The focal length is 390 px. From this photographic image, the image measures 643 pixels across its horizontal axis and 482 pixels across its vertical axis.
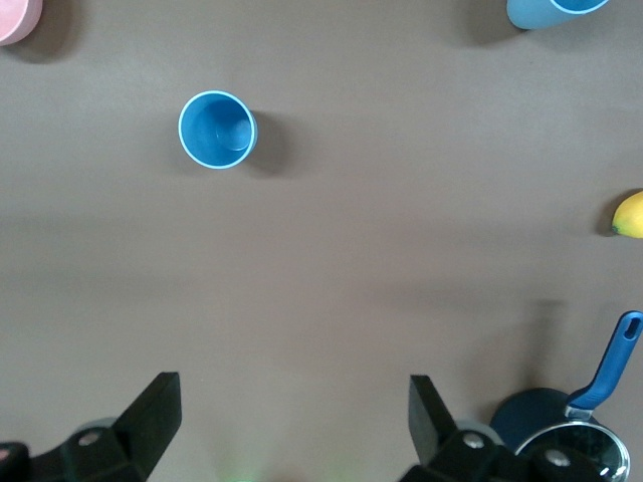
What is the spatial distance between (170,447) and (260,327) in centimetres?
27.3

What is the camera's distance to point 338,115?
50.2cm

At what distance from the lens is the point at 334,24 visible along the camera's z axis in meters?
0.47

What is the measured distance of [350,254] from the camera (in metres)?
0.55

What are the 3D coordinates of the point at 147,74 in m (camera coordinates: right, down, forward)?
(-0.223, -0.212, 0.487)

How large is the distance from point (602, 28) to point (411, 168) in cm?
28.4

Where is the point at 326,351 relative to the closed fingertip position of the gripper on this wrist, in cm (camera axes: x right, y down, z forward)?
(1.4, 10.7, 43.0)

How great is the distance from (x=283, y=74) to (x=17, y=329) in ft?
1.78

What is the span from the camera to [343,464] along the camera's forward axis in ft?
2.14

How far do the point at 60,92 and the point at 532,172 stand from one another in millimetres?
627

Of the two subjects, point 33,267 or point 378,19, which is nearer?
point 378,19

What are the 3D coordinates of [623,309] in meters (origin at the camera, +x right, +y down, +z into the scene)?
(0.450, 0.101, 0.578)

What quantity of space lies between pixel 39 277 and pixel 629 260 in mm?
855

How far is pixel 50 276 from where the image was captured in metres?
0.56

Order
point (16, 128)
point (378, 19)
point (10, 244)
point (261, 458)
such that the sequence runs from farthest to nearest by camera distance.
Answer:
point (261, 458) > point (10, 244) > point (16, 128) > point (378, 19)

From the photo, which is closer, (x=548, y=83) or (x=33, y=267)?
(x=548, y=83)

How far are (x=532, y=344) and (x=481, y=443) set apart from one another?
1.885ft

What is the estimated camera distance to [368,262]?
55.6cm

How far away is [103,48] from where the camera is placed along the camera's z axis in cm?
47.8

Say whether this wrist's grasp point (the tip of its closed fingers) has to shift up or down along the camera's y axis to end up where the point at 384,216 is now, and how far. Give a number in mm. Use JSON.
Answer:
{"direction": "up", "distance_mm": 96}

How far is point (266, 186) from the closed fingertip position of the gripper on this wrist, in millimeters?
392

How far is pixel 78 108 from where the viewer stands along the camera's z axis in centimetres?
49.7

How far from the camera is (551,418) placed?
54.5 centimetres

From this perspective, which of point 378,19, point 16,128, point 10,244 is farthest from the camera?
point 10,244

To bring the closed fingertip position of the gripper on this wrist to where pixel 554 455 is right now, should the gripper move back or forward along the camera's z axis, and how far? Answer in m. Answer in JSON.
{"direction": "back", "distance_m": 0.068}

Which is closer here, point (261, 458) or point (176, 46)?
point (176, 46)

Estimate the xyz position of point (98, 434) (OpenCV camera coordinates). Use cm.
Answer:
(-6.3, 5.4, 10.8)
